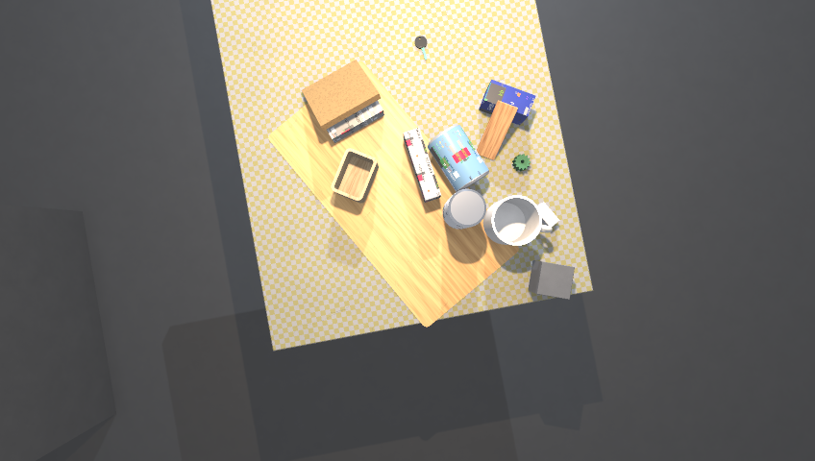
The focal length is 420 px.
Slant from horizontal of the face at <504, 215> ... 0°
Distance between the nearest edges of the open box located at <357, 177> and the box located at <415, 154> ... 6.4 centimeters
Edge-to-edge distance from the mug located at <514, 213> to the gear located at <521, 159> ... 6.2 centimeters
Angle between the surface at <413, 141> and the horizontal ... 0°
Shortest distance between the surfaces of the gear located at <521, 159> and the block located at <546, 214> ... 7.3 centimeters
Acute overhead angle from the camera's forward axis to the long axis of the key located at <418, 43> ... 21°
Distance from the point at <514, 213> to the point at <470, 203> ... 15.9 centimeters
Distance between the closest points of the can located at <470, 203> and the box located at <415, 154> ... 1.5 centimeters
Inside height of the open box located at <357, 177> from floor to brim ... 4.8 centimeters
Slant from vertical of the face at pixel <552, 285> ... 90°
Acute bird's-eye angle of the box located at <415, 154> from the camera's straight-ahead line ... 14°
